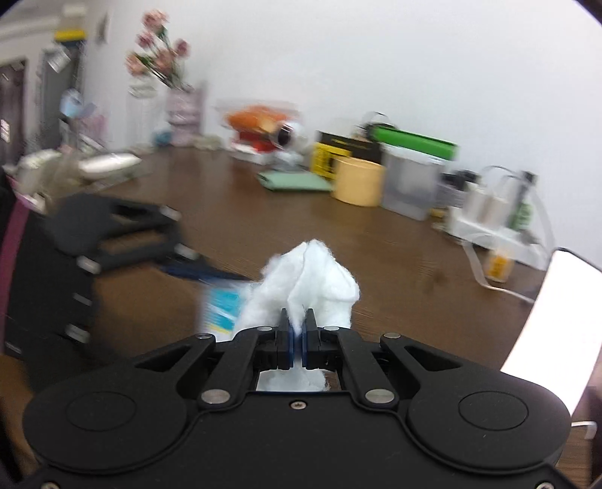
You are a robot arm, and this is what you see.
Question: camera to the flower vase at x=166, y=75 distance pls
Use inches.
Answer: approx. 33.0 inches

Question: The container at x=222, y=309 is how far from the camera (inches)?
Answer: approx. 6.6 inches

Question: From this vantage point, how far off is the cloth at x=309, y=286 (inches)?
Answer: approx. 5.8 inches

